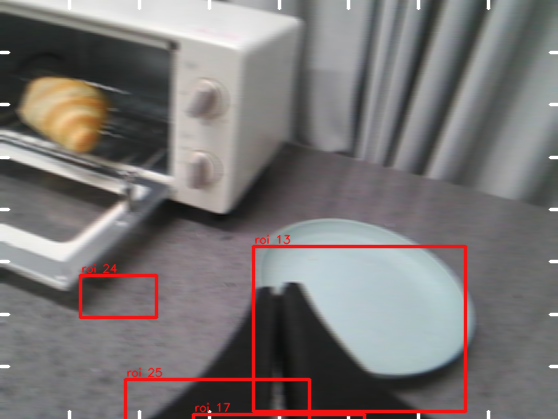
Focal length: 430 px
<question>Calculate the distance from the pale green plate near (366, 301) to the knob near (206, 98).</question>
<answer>My estimate is 9.6 inches.</answer>
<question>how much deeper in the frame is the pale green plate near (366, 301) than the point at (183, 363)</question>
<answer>That's about 3.2 inches.</answer>
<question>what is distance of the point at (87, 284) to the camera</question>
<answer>15.2 inches.</answer>
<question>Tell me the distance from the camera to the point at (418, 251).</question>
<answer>The point at (418, 251) sits about 18.3 inches away.</answer>
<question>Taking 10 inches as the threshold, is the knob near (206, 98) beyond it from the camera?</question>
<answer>yep</answer>
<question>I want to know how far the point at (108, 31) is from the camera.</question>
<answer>15.8 inches, roughly.</answer>
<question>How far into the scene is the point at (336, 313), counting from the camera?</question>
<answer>I'd estimate 15.5 inches.</answer>
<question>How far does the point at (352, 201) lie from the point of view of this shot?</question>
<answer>I'd say 23.0 inches.</answer>
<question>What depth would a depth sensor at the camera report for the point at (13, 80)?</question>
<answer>Close to 21.5 inches.</answer>
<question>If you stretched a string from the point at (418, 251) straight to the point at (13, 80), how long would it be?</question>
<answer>It's about 21.2 inches.</answer>
